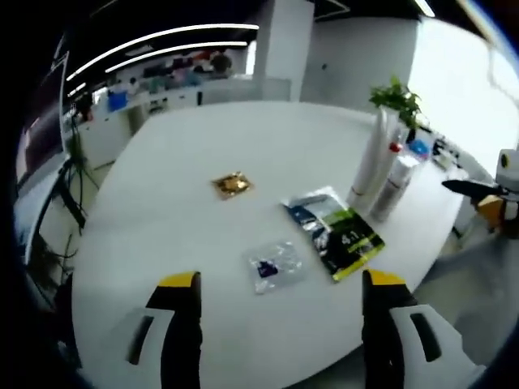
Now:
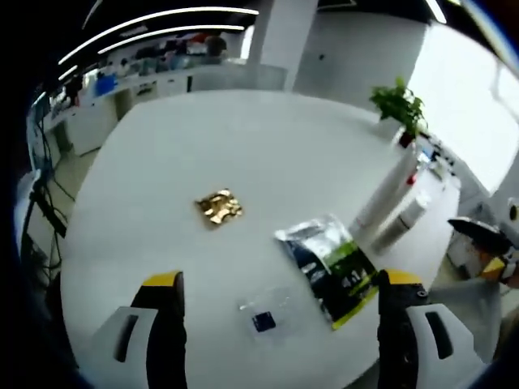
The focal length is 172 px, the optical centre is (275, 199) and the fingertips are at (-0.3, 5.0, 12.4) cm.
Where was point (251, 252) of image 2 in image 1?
[259, 215]
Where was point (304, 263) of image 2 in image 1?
[305, 223]
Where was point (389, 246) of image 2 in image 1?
[386, 211]
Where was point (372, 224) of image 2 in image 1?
[367, 193]
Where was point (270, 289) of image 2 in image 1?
[274, 243]
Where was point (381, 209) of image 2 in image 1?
[372, 176]
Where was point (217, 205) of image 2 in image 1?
[230, 182]
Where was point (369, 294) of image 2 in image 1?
[369, 252]
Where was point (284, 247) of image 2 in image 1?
[287, 211]
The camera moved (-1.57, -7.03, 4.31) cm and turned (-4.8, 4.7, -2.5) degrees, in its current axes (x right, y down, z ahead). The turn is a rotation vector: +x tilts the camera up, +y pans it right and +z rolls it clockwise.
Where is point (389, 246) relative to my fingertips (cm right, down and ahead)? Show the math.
In image 1: (386, 211)
Lens distortion: too large to triangulate
Depth ≈ 22.8 cm
Right of the camera ≈ 18.5 cm
Down from the camera ≈ 7.7 cm
From the fingertips = (right, down, depth) − fingertips = (18.5, 7.7, 22.8) − (-0.3, 5.0, 12.4) = (18.8, 2.7, 10.4) cm
Would closing now pinch that exact spot? no
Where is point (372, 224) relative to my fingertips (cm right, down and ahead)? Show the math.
In image 1: (367, 193)
Lens distortion: too large to triangulate
Depth ≈ 24.0 cm
Right of the camera ≈ 15.3 cm
Down from the camera ≈ 4.0 cm
From the fingertips = (right, down, depth) − fingertips = (15.3, 4.0, 24.0) − (-0.3, 5.0, 12.4) = (15.6, -1.0, 11.6) cm
Would closing now pinch that exact spot? no
